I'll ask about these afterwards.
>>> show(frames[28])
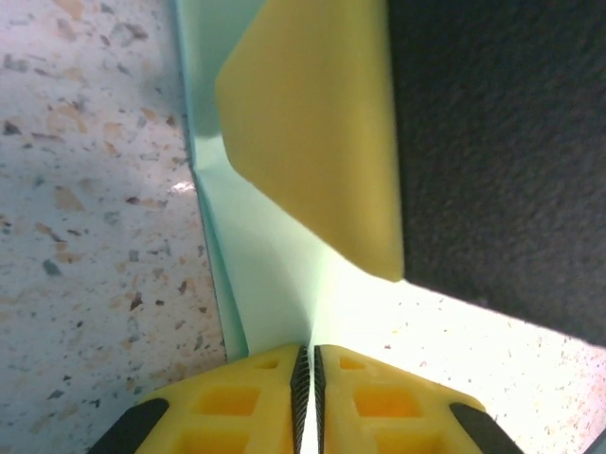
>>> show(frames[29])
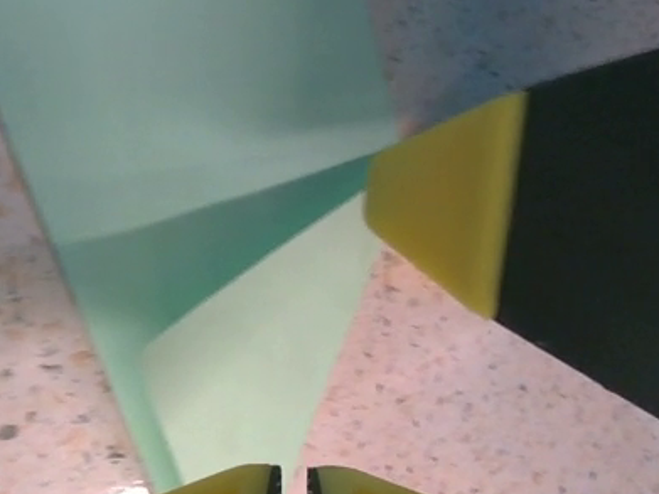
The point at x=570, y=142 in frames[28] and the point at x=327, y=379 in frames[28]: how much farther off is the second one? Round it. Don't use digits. Four centimetres.
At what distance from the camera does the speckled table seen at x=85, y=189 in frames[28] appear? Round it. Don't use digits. Six centimetres.
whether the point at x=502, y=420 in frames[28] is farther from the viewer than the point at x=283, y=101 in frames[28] Yes.
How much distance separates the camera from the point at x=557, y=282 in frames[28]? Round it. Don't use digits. Three centimetres.
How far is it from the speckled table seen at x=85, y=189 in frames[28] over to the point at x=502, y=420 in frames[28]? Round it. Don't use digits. Eighteen centimetres.
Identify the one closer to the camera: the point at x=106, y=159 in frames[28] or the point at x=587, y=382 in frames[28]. The point at x=106, y=159 in frames[28].
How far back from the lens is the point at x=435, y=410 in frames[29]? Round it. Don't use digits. Twenty centimetres.
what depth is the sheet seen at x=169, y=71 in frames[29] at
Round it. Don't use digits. Fifteen centimetres.
